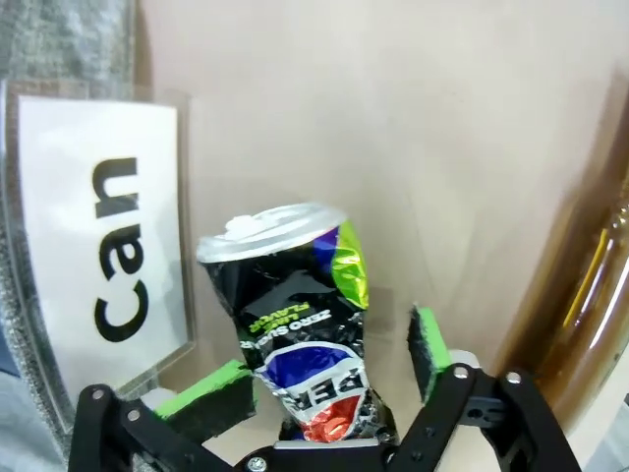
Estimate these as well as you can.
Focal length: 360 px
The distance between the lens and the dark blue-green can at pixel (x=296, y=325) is 10.7 centimeters.
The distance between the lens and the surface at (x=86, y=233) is 10.4 centimeters.
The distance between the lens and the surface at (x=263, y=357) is 10.7 centimeters.
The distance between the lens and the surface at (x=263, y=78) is 13.8 centimeters.
